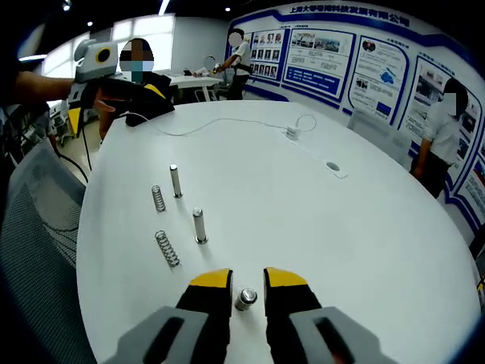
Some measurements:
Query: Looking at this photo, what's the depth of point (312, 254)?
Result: 21.0 centimeters
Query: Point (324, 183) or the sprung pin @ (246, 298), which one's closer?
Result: the sprung pin @ (246, 298)
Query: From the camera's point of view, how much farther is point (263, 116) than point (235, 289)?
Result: 51.2 centimeters
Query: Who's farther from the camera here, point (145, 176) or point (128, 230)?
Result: point (145, 176)
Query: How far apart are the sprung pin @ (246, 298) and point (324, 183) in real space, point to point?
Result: 31.0 centimeters
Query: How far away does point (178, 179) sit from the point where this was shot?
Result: 25.2 centimeters
